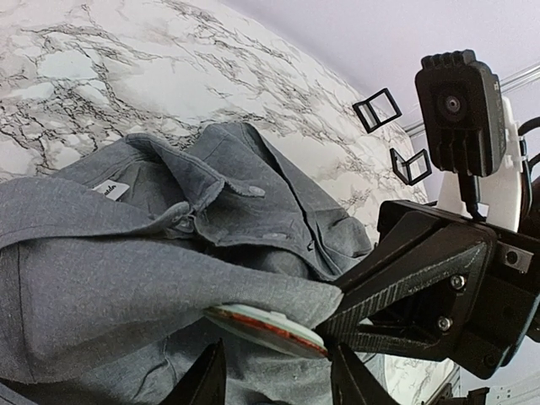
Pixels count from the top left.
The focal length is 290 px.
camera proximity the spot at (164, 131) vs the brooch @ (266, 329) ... The brooch @ (266, 329)
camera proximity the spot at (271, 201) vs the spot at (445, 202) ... The spot at (445, 202)
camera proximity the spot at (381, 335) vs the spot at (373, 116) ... The spot at (381, 335)
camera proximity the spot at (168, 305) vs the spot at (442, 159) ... The spot at (168, 305)
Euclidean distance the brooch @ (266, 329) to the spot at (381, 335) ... 0.050 m
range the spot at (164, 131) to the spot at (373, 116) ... 0.502 m
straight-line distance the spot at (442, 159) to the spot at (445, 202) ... 0.035 m
